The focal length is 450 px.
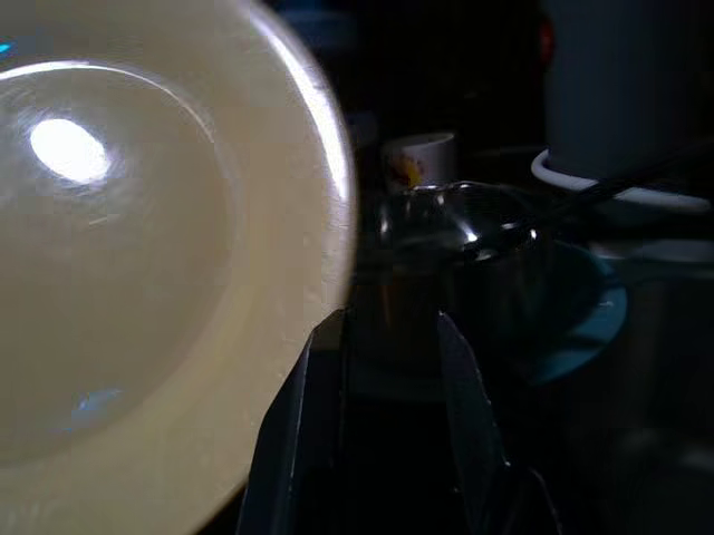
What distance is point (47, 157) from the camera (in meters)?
0.151

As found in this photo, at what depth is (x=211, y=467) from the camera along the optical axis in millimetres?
112

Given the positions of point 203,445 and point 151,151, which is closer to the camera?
point 203,445

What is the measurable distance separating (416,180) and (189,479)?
0.419 metres

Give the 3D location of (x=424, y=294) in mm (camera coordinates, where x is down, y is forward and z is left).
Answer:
(18, 220, -32)

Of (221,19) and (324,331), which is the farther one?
(221,19)

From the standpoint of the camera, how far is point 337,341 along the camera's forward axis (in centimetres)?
9.0

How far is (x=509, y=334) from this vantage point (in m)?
0.229

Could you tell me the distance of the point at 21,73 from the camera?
0.514 feet

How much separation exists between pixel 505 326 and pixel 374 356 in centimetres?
7.0

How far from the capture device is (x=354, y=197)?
13.3 centimetres

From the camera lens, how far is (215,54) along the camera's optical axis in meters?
0.153

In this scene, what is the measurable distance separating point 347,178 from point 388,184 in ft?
1.289

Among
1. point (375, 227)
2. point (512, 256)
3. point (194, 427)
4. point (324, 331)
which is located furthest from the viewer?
point (375, 227)

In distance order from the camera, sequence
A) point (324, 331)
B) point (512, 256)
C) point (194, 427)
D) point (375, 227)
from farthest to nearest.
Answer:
1. point (375, 227)
2. point (512, 256)
3. point (194, 427)
4. point (324, 331)

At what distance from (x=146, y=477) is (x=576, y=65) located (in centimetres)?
39.6

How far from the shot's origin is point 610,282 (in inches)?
10.19

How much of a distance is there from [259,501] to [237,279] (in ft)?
0.311

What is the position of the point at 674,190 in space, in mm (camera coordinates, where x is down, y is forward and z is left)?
(-55, 358, -250)

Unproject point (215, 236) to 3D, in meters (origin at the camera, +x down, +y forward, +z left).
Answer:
(-0.007, 0.153, 0.049)

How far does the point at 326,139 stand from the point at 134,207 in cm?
6.9

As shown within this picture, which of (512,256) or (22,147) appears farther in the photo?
(512,256)

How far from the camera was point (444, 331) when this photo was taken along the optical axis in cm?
10.7
